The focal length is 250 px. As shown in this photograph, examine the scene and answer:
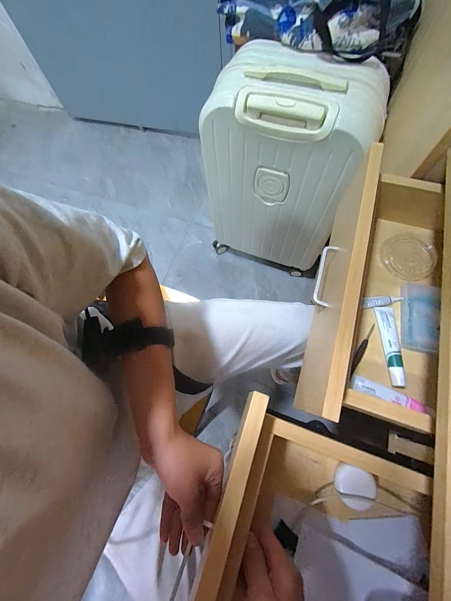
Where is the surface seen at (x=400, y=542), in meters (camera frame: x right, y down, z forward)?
(0.207, 0.286, 0.315)

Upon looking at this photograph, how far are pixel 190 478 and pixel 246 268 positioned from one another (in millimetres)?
911

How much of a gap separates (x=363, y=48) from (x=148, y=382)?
0.79m

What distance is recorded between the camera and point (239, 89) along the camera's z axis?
20.74 inches

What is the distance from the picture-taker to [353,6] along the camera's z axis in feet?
1.61

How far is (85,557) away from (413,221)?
615mm

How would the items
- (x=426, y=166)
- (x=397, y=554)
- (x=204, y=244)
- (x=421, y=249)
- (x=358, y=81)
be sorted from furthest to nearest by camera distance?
(x=204, y=244) > (x=358, y=81) > (x=421, y=249) > (x=426, y=166) > (x=397, y=554)

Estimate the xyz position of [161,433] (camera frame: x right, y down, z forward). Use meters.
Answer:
(-0.070, 0.143, 0.275)

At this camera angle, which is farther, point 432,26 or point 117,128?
point 117,128

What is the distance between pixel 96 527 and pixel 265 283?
961 millimetres

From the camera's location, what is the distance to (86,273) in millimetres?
242

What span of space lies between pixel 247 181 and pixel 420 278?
0.50 m

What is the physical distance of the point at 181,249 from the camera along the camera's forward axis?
1145 mm

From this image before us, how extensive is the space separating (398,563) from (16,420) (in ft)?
1.40

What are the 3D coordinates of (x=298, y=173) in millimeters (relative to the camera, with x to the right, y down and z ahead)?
(183, -321, 627)

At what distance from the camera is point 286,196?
70.5cm

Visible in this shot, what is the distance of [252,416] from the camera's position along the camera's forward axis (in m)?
0.26

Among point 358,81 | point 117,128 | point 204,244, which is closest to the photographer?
point 358,81

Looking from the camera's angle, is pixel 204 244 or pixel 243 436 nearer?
pixel 243 436

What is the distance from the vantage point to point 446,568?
206mm

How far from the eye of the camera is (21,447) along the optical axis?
164mm

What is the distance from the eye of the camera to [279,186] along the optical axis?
2.238ft

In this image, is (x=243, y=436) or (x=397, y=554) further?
(x=397, y=554)
